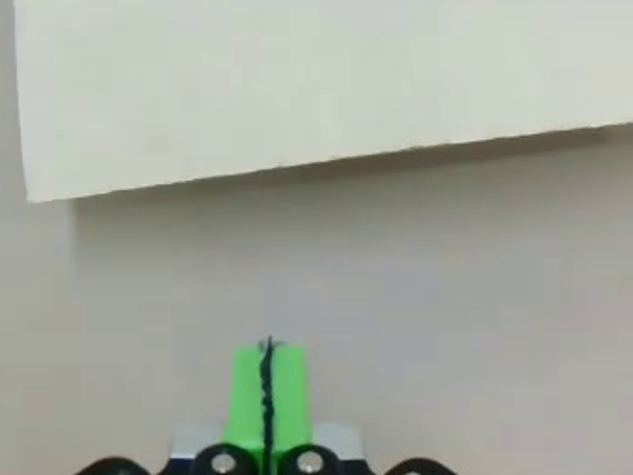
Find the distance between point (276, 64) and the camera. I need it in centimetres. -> Roughly 24.1 centimetres from the viewpoint.
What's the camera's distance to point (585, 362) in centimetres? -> Its depth is about 28.9 centimetres.
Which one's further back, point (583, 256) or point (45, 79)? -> Probably point (583, 256).
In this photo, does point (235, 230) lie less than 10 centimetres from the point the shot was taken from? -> no
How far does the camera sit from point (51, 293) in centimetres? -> It's 30.1 centimetres away.
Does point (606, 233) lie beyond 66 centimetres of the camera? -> no
